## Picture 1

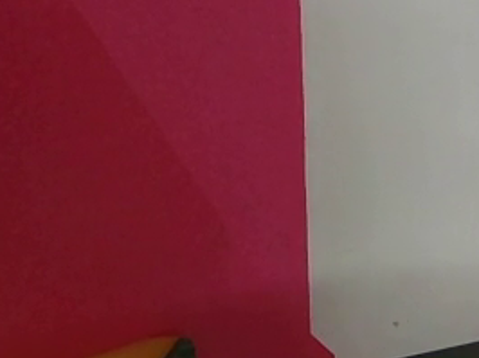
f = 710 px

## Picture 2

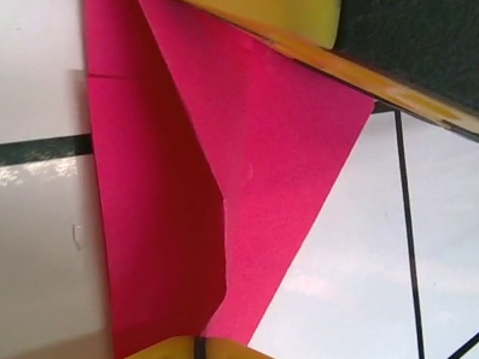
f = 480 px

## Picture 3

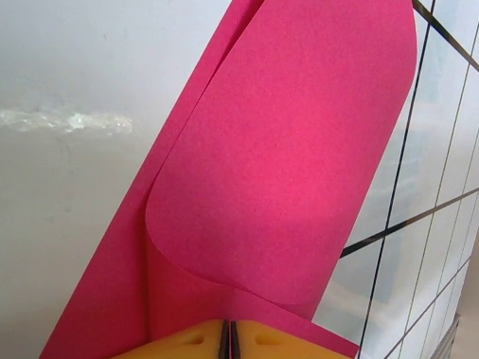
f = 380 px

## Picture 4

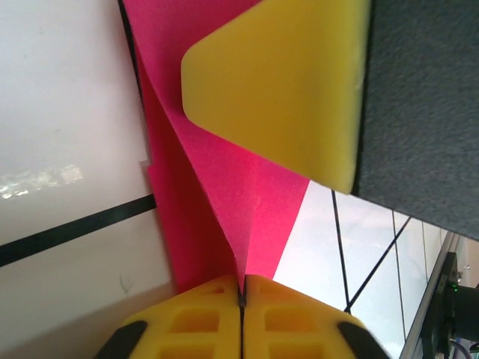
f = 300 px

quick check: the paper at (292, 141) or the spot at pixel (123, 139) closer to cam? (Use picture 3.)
The spot at pixel (123, 139).

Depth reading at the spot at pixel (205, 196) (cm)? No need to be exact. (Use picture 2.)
11 centimeters.

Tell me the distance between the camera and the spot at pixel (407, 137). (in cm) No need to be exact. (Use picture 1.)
13 centimeters.

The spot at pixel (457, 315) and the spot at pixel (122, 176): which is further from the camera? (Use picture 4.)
The spot at pixel (457, 315).

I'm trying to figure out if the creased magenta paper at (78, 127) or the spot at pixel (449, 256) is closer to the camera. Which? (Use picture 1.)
The creased magenta paper at (78, 127).

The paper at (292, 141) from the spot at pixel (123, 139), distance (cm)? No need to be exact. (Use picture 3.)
5 centimeters.

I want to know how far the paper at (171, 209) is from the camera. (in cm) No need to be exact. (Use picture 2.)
10 centimeters.

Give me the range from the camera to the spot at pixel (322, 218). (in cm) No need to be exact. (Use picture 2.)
14 centimeters.

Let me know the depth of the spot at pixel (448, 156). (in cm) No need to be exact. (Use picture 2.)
19 centimeters.

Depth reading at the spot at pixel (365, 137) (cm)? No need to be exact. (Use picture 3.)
14 centimeters.

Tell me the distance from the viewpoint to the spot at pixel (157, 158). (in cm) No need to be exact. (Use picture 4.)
8 centimeters.

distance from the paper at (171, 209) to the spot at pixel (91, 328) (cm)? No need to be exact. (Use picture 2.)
3 centimeters.

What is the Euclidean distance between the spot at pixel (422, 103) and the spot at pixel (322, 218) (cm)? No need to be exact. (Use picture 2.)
6 centimeters.

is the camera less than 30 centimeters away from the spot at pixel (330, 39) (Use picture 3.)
Yes.

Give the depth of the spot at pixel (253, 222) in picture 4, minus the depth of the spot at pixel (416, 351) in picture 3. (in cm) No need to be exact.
-24 centimeters.

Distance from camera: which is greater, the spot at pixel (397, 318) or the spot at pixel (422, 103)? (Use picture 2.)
The spot at pixel (397, 318).

